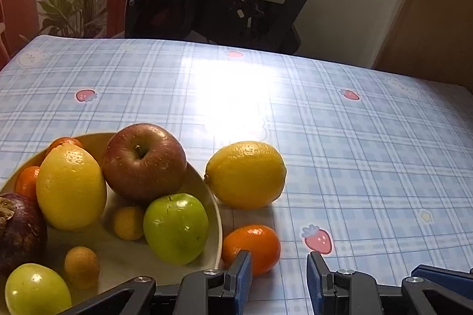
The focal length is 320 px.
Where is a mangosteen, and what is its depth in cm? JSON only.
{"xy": [11, 231], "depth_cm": 14.7}
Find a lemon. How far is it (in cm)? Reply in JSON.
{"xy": [72, 187], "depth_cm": 18.0}
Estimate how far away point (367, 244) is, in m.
0.274
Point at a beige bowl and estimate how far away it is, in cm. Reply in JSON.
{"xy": [217, 235], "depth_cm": 21.7}
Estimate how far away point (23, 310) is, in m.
0.127
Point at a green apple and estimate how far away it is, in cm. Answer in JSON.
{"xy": [177, 227], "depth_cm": 19.7}
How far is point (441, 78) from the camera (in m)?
0.621
